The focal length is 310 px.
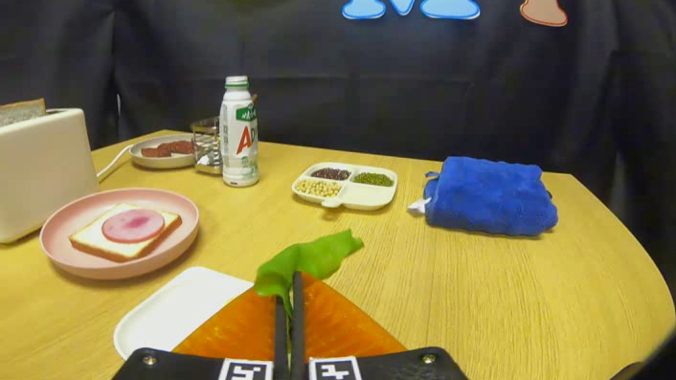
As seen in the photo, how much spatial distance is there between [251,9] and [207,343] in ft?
2.979

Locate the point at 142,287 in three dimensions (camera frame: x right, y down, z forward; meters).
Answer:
(-0.188, 0.120, 0.255)

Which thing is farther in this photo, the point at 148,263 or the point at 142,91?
the point at 142,91

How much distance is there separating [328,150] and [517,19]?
0.629 meters

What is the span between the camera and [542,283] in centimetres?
29.3

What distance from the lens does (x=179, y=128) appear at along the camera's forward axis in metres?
0.884

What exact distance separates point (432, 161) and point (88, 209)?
0.682 m

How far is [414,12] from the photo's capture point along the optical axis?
635mm

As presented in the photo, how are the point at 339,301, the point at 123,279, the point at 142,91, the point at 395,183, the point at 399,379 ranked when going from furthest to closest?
the point at 142,91
the point at 395,183
the point at 123,279
the point at 339,301
the point at 399,379

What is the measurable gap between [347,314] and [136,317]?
0.631ft

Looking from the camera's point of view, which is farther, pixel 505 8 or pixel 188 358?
pixel 505 8

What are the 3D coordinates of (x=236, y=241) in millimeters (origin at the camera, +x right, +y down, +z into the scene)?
(-119, 74, 360)

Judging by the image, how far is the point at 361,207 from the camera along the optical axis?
17.81 inches

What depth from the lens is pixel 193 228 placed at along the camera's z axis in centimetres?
32.8

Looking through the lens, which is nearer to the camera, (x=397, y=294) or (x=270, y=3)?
(x=397, y=294)

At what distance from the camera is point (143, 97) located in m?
0.876

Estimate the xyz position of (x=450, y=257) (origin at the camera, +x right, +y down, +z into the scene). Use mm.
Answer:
(137, 95, 357)

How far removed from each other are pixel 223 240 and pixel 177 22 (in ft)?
2.820

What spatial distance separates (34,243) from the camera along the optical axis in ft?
0.857

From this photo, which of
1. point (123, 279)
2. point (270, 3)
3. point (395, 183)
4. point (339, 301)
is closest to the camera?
point (339, 301)

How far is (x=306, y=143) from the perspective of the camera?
2.676ft

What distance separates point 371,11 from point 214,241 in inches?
27.39

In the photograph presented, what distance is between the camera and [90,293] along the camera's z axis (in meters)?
0.224
